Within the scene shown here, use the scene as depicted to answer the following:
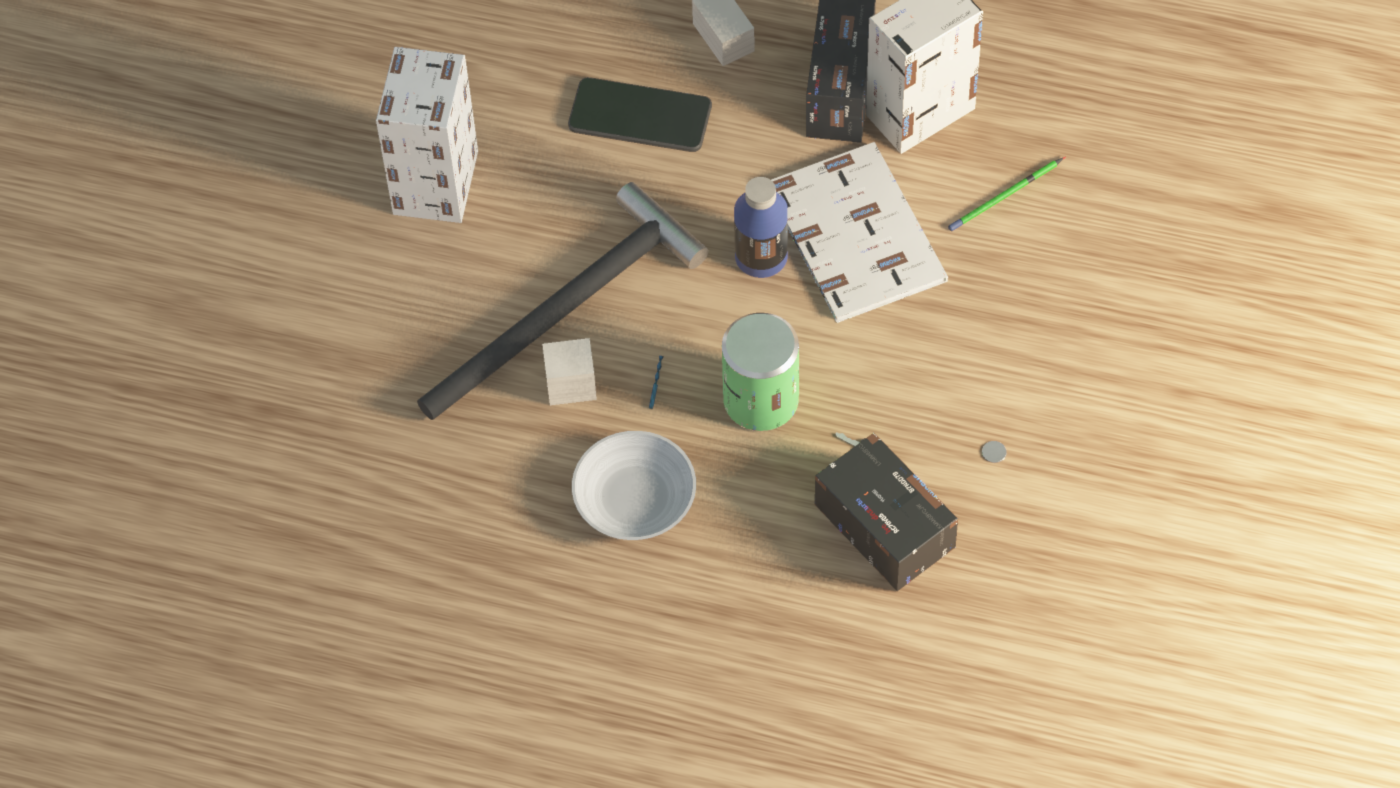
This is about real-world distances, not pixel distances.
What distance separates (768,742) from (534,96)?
30.46 inches

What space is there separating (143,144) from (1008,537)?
991mm

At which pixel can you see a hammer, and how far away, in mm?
(572,295), 3407 mm

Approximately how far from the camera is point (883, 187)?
3.48m

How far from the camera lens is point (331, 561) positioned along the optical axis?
3.29 m

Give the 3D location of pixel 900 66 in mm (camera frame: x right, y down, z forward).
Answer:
(199, -325, 3390)

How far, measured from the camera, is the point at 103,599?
3275 millimetres

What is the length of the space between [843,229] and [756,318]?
8.36 inches

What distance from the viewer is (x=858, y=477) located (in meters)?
3.25

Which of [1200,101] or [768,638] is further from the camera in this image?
[1200,101]

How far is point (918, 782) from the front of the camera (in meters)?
3.16

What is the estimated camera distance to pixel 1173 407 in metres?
3.35

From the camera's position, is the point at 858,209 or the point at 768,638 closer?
the point at 768,638

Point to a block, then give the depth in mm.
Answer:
(569,371), 3331 mm

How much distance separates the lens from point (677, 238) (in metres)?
3.44

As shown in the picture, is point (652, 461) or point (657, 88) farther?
point (657, 88)

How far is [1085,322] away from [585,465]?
0.52 meters

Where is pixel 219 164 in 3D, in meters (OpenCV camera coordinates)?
(-0.495, -0.237, 3.525)

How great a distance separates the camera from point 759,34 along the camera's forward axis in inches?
141.44
